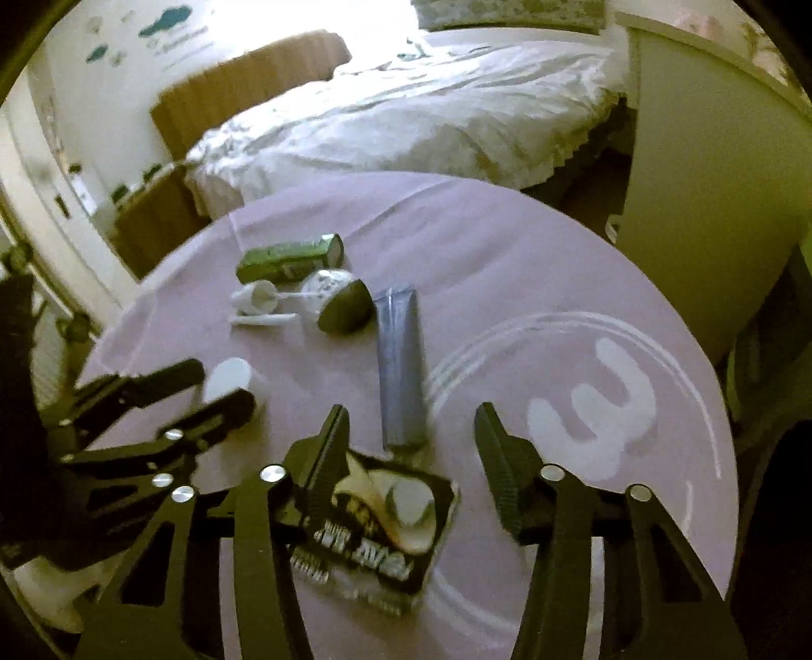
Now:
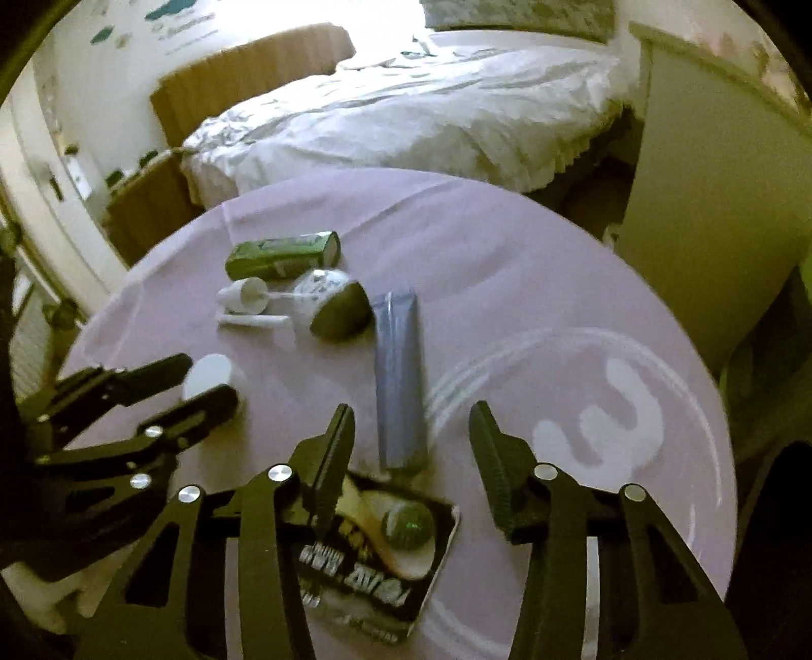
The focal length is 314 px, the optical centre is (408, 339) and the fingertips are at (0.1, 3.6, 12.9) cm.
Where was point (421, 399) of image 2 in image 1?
[420, 384]
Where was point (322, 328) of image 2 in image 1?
[327, 324]
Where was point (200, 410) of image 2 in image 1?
[218, 414]
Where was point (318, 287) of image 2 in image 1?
[324, 285]
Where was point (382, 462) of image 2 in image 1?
[385, 443]
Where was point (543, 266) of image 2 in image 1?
[538, 259]
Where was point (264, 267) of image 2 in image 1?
[273, 270]
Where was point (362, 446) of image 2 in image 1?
[367, 428]
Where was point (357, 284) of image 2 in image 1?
[359, 281]
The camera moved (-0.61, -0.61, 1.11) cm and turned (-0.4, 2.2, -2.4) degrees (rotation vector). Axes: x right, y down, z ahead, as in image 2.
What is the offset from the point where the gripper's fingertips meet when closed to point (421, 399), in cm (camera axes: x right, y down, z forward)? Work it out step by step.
In image 1: (420, 384)
Lens distortion: small
With the camera's turn undone = (420, 384) rotated by (0.4, -2.2, 2.4) degrees = (406, 382)
Parallax in y = 382 - 399 = -17 px
Pixels from centre = 382 - 339 = 43 px
Depth = (focal length * move down - pixels from centre * move ahead) / parallax = (314 * (-0.61) - 43 * 1.11) / (-17) = (-191.54 - 47.73) / (-17) = -239.27 / (-17) = 14.1 cm
Right of the camera = (x - centre x) * depth / focal length = (421 - 408) * 14.1 / 314 = 0.6 cm
Down from the camera = (y - centre y) * depth / focal length = (399 - 339) * 14.1 / 314 = 2.7 cm
From the fingertips = (right, down, depth) - fingertips = (0.6, 2.7, 14.1) - (0.1, 3.6, 12.9) = (0.5, -0.9, 1.2) cm
Between the fingers? maybe
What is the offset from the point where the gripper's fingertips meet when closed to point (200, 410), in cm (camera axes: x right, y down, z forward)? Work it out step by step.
In image 1: (218, 414)
Lens distortion: too large to triangulate
Depth by eye: about 11.6 cm
Right of the camera: about -9.4 cm
Down from the camera: about 3.2 cm
From the fingertips = (right, down, depth) - fingertips = (-9.4, 3.2, 11.6) - (0.1, 3.6, 12.9) = (-9.5, -0.4, -1.3) cm
Between the fingers? no
